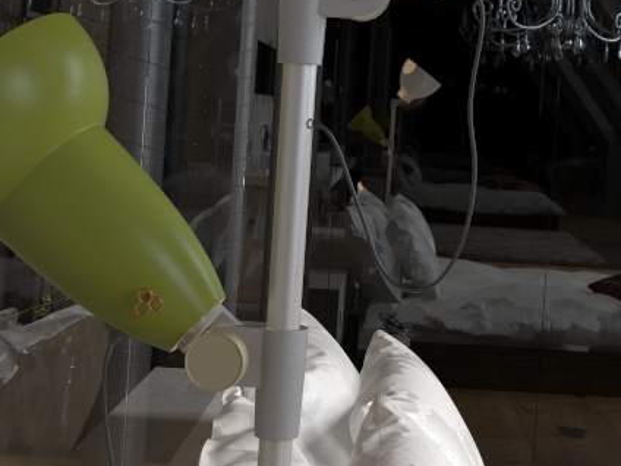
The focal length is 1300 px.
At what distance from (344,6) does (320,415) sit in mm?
1489

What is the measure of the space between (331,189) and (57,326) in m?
2.79

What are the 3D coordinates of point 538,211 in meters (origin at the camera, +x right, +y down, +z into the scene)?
(0.78, -0.07, 4.43)

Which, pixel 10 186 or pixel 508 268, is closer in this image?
pixel 10 186

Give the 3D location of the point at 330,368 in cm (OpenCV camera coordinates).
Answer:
(4, 25, 242)

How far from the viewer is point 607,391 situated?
447 centimetres

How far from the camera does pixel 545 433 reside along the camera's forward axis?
4503 millimetres

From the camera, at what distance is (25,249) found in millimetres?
886

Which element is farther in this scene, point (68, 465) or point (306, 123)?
point (68, 465)

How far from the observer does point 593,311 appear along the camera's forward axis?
4451 mm

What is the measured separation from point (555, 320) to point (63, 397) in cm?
292

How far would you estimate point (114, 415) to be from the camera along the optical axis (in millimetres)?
2139

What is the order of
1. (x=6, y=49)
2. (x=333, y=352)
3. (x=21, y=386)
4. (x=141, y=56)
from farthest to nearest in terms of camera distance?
(x=333, y=352), (x=141, y=56), (x=21, y=386), (x=6, y=49)

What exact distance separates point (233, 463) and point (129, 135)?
1.94 feet

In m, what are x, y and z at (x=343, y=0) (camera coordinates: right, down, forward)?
(0.02, -0.16, 0.86)

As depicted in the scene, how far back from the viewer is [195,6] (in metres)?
2.59

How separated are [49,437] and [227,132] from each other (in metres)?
1.55

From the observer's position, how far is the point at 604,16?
14.3ft

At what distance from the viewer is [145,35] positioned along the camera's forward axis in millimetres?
2136

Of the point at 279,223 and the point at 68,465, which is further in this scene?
the point at 68,465

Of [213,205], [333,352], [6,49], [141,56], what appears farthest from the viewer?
[213,205]

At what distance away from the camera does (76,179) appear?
2.85 ft

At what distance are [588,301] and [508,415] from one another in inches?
19.0
